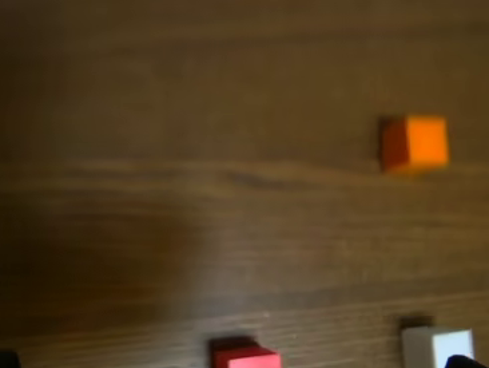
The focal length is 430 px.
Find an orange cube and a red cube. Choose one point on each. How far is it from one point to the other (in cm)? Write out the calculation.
Orange cube: at (414, 146), depth ~ 25.0 cm
Red cube: at (249, 367), depth ~ 20.5 cm
Offset across the image ~ 14.9 cm
Depth offset = 25.0 - 20.5 = 4.5 cm
Distance = sqrt(offset across the image**2 + depth offset**2) = sqrt(14.9**2 + 4.5**2) = 15.6 cm
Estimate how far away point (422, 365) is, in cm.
24.2
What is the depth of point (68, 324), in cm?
20.9
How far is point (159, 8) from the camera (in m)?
0.247
